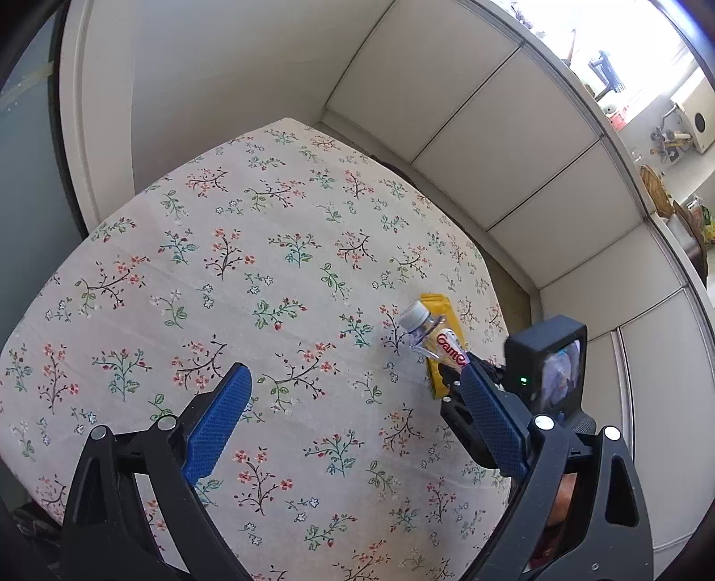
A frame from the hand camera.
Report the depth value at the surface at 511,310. 39.8in
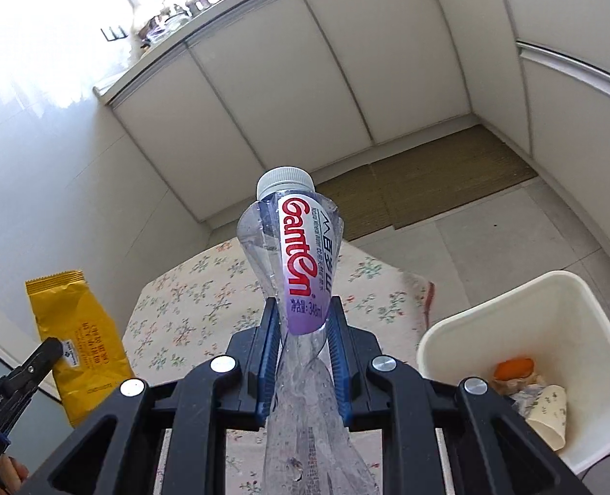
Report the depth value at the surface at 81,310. 7.9in
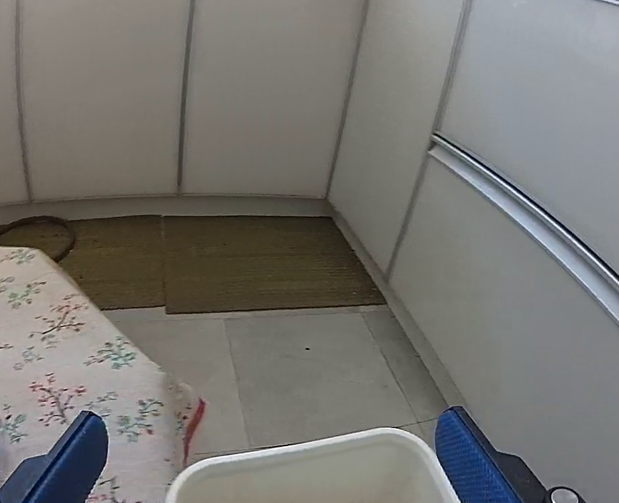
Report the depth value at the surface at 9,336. 12.8in
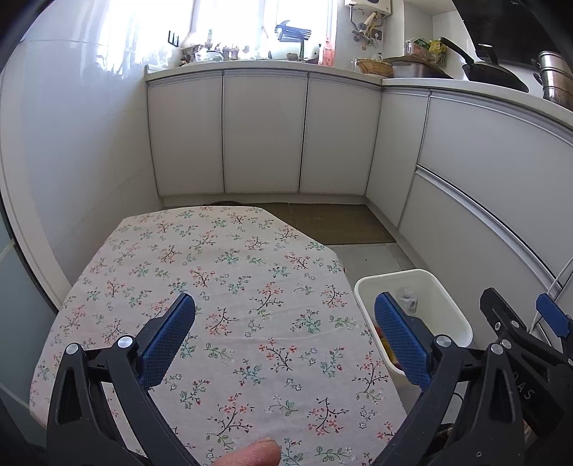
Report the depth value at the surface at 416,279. 17.7in
